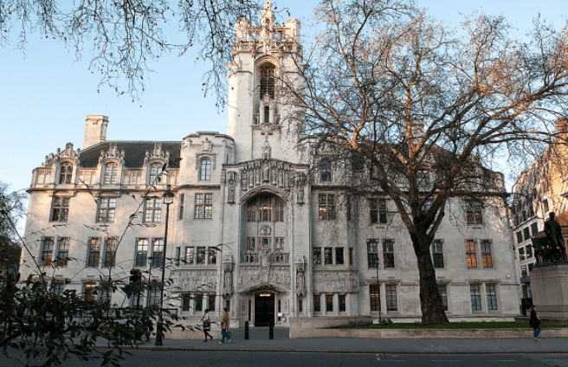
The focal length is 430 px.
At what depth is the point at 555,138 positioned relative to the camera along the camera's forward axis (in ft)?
67.6

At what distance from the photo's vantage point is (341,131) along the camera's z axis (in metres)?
21.4

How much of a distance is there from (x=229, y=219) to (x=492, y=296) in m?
22.2

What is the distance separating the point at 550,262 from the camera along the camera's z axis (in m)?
20.7

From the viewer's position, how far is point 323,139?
21031 mm

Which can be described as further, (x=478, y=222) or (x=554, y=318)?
(x=478, y=222)

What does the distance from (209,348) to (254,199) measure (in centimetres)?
1936

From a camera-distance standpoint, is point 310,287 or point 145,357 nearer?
point 145,357

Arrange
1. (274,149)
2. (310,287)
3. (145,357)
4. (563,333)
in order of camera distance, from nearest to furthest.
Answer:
(145,357) → (563,333) → (310,287) → (274,149)

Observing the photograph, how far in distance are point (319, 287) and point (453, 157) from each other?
17.4 m

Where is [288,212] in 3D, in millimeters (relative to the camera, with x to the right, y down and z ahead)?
(376, 2293, 33875)

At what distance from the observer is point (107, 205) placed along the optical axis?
36875 mm

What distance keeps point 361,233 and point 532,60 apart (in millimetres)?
20173

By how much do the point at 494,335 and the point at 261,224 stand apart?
65.6 feet

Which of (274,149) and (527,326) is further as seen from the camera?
(274,149)

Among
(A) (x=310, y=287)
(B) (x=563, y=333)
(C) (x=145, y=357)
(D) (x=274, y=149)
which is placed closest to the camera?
(C) (x=145, y=357)

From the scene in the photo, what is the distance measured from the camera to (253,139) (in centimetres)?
3772

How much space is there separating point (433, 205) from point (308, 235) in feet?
45.0

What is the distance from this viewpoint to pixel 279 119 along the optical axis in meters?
37.7

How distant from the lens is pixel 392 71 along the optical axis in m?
20.6

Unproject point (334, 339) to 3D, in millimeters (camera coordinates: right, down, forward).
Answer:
(2247, 6934, 19016)

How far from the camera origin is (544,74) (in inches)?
733

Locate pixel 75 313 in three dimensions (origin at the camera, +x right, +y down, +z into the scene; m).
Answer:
(-2.14, 1.34, 4.41)
